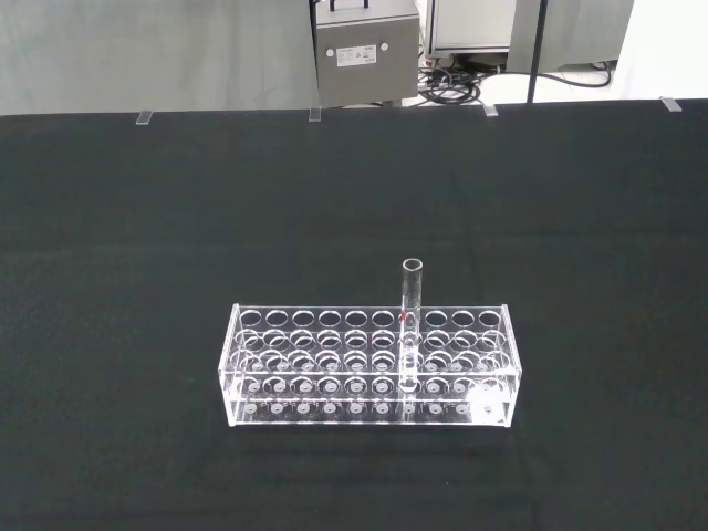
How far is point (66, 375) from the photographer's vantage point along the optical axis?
25.50 inches

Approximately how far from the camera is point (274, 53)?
1.64 meters

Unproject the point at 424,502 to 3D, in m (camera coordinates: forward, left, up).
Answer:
(0.543, -0.053, -0.189)

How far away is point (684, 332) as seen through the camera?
685mm

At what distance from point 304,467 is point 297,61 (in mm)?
1293

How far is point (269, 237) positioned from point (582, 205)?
39.2 centimetres

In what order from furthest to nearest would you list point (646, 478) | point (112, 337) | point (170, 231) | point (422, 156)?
point (422, 156)
point (170, 231)
point (112, 337)
point (646, 478)

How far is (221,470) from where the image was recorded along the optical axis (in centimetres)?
56.7

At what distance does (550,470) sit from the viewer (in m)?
0.56

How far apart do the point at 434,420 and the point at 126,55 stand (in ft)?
4.22

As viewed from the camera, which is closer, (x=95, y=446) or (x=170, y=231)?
(x=95, y=446)

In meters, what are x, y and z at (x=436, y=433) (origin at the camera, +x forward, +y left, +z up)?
(0.592, -0.069, -0.146)

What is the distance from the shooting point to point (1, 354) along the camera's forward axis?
66.8cm

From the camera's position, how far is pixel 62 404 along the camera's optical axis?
62.1 cm

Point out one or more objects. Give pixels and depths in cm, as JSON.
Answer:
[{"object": "rack", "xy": [372, 366], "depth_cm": 57.6}, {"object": "test tube", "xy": [410, 322], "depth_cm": 56.4}, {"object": "grey cabinet", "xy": [365, 50], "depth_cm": 172.4}]

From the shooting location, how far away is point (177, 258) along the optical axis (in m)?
0.78

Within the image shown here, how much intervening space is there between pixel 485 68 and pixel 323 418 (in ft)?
7.18

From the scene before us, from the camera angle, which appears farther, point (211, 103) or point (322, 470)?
point (211, 103)
